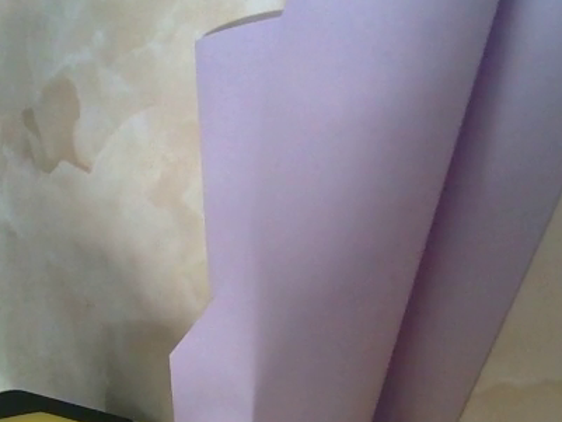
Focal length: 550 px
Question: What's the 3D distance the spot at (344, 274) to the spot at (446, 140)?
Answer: 22 mm

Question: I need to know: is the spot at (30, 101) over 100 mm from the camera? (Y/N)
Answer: Y

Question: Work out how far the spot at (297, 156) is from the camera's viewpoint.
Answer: 81 mm

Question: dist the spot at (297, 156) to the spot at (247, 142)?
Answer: 24 mm

